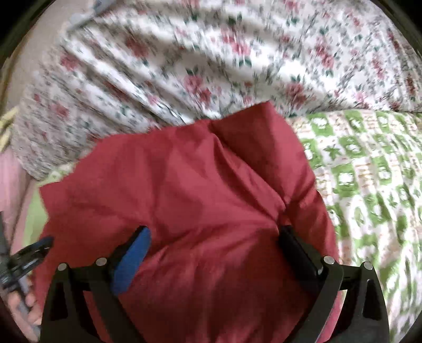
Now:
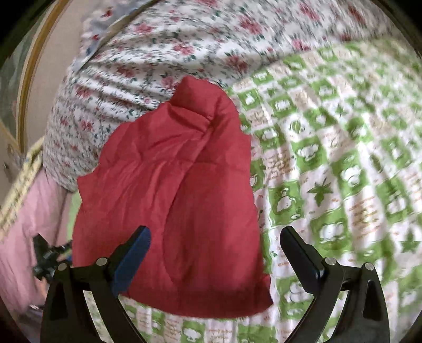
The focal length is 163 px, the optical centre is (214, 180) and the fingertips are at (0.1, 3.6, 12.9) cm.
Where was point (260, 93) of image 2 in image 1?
[320, 150]
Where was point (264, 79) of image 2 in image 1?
[324, 129]
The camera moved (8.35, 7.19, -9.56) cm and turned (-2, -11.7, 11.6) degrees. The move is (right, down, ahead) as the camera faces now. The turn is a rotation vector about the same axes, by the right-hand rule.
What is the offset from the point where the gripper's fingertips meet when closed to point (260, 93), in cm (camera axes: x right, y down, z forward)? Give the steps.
Match in image 1: (320, 150)
Lens distortion: too large to triangulate
Depth by eye ≈ 24.3 cm
Right of the camera ≈ 8.0 cm
Down from the camera ≈ -15.0 cm
From the fingertips = (right, down, depth) - fingertips = (8.0, -15.0, 24.3) - (0.1, 3.6, 12.9) = (7.9, -18.6, 11.4) cm
If I closed now, would that point be between the fingertips? no
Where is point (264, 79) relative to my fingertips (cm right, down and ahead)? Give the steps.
Match in image 1: (324, 129)
Lens distortion: too large to triangulate
Depth by eye ≈ 24.7 cm
Right of the camera ≈ 9.4 cm
Down from the camera ≈ -18.8 cm
From the fingertips = (right, down, depth) - fingertips = (9.4, -18.8, 24.7) - (0.1, 3.6, 12.9) = (9.3, -22.4, 11.8) cm
If I closed now, would that point be between the fingertips? no
